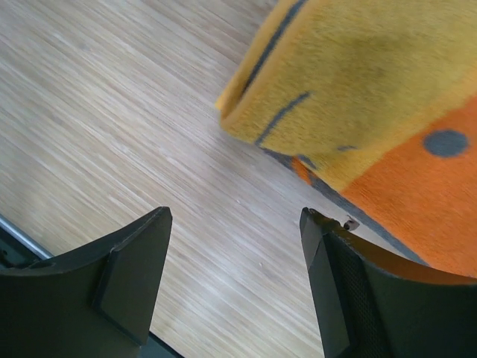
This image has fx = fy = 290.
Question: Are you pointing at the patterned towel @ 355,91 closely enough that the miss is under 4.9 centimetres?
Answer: no

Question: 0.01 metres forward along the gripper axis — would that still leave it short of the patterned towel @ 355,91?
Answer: yes

